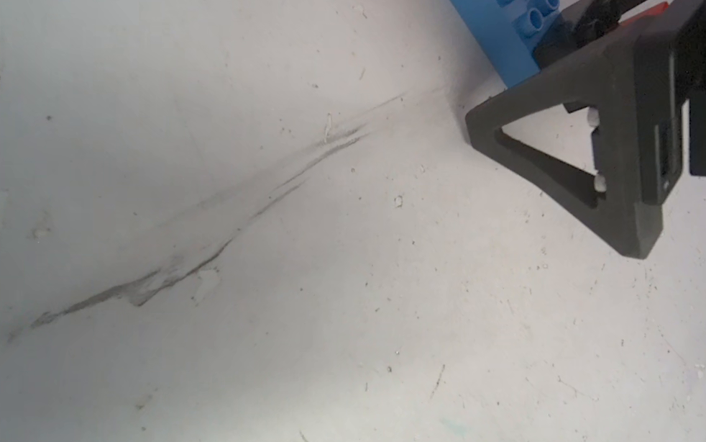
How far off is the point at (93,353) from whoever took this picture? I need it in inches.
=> approximately 5.3 inches
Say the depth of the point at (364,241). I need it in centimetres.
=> approximately 17.8 centimetres
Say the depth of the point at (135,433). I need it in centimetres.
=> approximately 13.8 centimetres
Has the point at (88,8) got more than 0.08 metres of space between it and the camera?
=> yes
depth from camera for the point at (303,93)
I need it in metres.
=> approximately 0.174 metres
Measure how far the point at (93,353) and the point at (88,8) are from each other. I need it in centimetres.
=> approximately 9.1 centimetres
